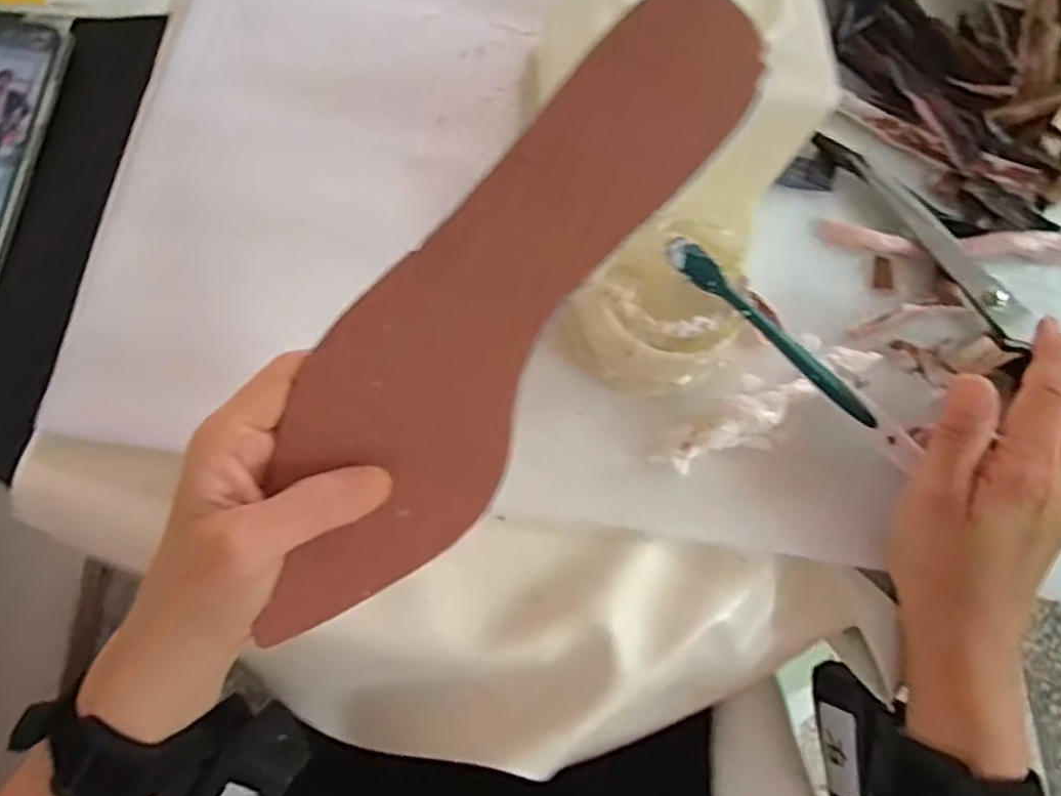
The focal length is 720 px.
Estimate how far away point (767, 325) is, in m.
0.317
